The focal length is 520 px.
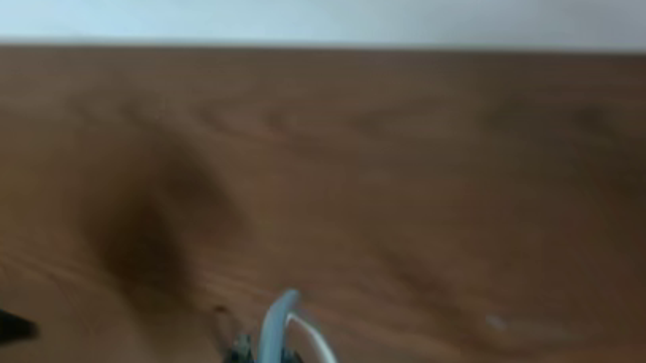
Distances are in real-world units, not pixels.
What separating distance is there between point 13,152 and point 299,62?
0.41 metres

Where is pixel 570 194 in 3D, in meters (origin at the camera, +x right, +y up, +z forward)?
(0.239, -0.014, 0.540)

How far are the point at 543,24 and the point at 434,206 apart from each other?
8.63 inches

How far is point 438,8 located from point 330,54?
0.457ft

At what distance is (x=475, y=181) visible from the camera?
559mm

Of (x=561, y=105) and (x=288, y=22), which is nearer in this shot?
(x=561, y=105)

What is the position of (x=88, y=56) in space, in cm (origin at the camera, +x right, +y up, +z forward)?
(-34.0, 18.3, 71.7)

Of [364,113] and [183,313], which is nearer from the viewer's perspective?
[183,313]

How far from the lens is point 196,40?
26.95 inches

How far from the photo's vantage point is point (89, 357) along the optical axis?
0.53m

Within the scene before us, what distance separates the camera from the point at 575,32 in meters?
0.58

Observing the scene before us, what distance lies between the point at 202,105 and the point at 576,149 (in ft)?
1.39

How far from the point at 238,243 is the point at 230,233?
0.60 inches

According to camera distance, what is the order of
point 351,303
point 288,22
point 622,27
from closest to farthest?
point 351,303, point 622,27, point 288,22

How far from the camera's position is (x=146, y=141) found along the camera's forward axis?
2.102 feet

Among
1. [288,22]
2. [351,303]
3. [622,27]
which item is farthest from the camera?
[288,22]

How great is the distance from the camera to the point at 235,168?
1.988ft

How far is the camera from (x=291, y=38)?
2.149ft

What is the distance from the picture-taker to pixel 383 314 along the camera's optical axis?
513 millimetres

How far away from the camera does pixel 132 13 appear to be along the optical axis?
0.66 m

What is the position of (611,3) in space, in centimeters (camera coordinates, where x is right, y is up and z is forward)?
(27.1, 16.8, 53.9)

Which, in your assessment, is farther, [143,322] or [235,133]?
[235,133]

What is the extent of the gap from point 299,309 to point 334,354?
5.6cm
